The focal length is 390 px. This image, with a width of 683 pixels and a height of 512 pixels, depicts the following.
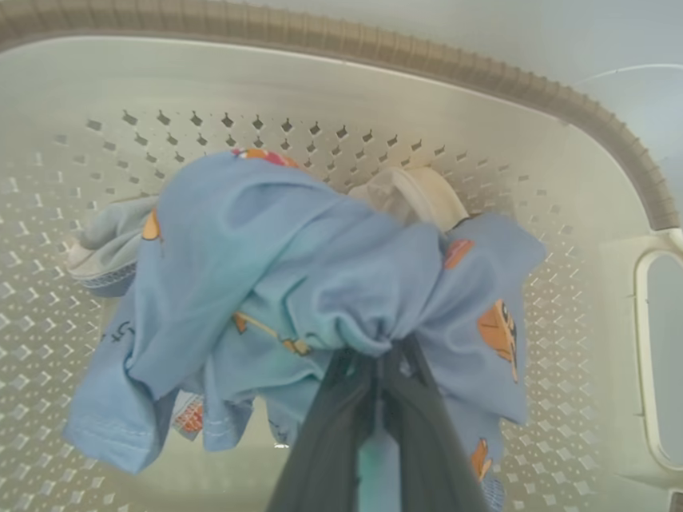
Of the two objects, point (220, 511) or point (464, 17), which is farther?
point (220, 511)

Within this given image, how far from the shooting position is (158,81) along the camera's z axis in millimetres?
151

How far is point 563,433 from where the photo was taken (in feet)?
0.588

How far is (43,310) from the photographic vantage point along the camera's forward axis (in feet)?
0.653

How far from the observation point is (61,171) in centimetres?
17.1

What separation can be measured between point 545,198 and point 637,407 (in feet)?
0.328

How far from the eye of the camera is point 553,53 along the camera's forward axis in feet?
0.568

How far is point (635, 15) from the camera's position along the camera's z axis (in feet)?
0.480

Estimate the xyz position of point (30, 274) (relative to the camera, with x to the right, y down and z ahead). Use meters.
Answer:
(-0.138, 0.008, 0.188)

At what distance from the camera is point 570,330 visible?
18.0cm

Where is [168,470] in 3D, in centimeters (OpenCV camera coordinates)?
(-9.6, 12.0, 22.9)

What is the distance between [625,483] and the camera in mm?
151

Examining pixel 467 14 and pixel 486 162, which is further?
pixel 486 162

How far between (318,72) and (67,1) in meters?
0.082

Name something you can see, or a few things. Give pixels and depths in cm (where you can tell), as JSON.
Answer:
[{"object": "clothes", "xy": [293, 274]}, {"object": "basket", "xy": [437, 54], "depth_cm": 15.0}]

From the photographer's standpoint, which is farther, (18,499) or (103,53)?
(18,499)

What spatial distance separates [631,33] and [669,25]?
0.051 feet

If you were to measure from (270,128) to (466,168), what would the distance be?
93 mm
